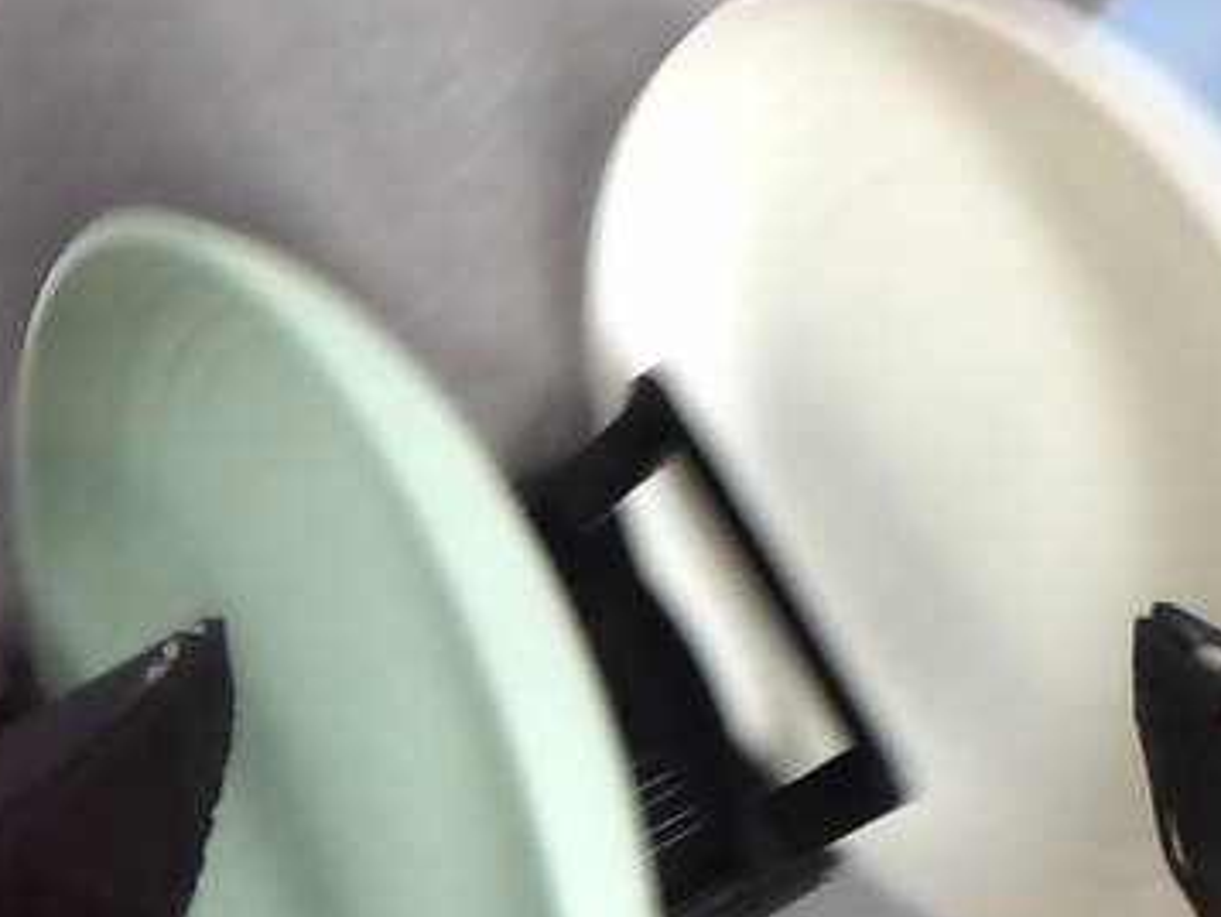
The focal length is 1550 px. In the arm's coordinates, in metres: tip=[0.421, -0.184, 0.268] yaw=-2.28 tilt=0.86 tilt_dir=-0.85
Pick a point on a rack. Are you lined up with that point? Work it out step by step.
Rack: at (713, 709)
Going straight down, the gripper lands at: (599, 841)
Gap right in the image ≈ 0.037 m
Gap up in the image ≈ 0.055 m
Image right, in the arm's axes = (cos(yaw), sin(yaw)) = (cos(-2.28), sin(-2.28)) = (-0.651, -0.759)
Image up, in the arm's axes = (-sin(yaw), cos(yaw)) = (0.759, -0.651)
Move = gap right × image right + gap up × image up = 0.037 × (-0.651, -0.759) + 0.055 × (0.759, -0.651) = (0.018, -0.064) m
Goal = tip + move = (0.421, -0.184) + (0.018, -0.064) = (0.439, -0.248) m
Distance to move = √(0.018² + (-0.064)²) = 0.066 m
Lined up (within 0.02 m)? 0.066 ≥ 0.02, so no
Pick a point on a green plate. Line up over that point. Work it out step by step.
Green plate: at (319, 689)
Going straight down, the gripper lands at: (599, 841)
Gap right in the image ≈ -0.043 m
Gap up in the image ≈ 0.037 m
Image right, in the arm's axes = (cos(yaw), sin(yaw)) = (cos(-2.28), sin(-2.28)) = (-0.651, -0.759)
Image up, in the arm's axes = (-sin(yaw), cos(yaw)) = (0.759, -0.651)
Move = gap right × image right + gap up × image up = -0.043 × (-0.651, -0.759) + 0.037 × (0.759, -0.651) = (0.056, 0.009) m
Goal = tip + move = (0.421, -0.184) + (0.056, 0.009) = (0.477, -0.175) m
Distance to move = √(0.056² + 0.009²) = 0.057 m
Lined up before moving (within 0.02 m)? 0.057 ≥ 0.02, so no
